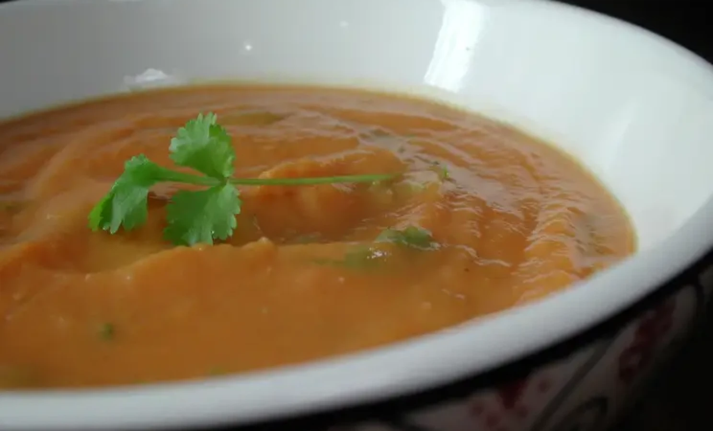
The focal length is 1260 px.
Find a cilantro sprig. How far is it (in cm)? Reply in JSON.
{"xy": [191, 205], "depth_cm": 25.6}
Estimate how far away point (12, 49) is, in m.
0.34
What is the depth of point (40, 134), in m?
0.33
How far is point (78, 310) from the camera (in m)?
0.23
